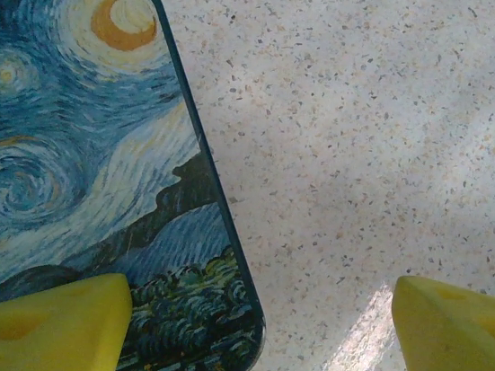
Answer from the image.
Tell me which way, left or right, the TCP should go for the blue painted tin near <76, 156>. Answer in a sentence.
For alignment with the blue painted tin near <76, 156>, the direction of travel is left.

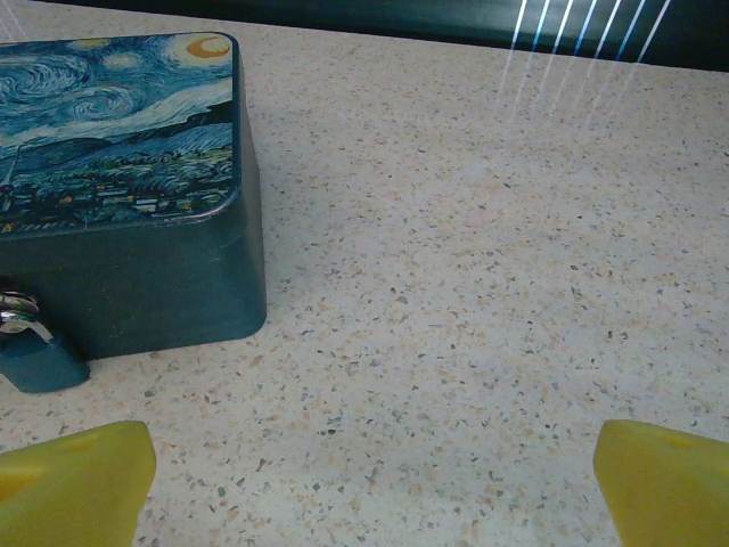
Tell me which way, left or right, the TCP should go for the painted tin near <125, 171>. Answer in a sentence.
For alignment with the painted tin, the direction of travel is left.

